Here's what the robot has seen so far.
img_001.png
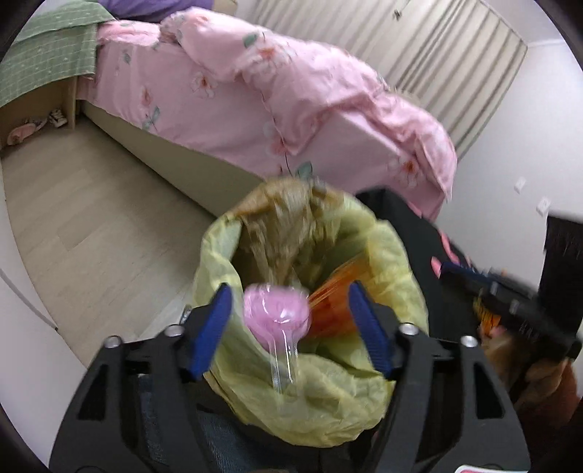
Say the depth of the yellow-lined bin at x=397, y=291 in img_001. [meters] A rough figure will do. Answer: 0.21 metres
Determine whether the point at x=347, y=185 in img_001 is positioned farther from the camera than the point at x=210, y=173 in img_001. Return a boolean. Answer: false
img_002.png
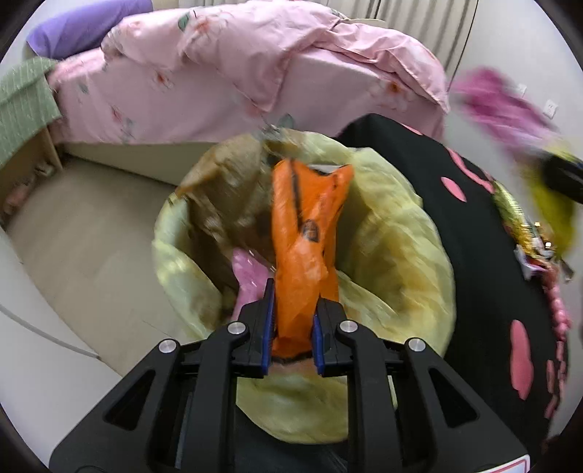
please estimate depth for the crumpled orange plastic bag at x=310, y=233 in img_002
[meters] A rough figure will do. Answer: 0.10 metres
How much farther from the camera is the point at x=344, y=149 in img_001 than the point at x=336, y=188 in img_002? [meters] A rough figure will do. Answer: 0.38 metres
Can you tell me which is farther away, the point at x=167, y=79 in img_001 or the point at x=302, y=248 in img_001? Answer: the point at x=167, y=79 in img_001
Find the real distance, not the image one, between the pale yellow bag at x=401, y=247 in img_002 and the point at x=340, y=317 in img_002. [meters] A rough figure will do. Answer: 0.11 metres
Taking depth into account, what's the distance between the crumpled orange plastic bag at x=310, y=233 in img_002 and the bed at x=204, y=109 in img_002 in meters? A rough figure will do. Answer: 0.58 metres
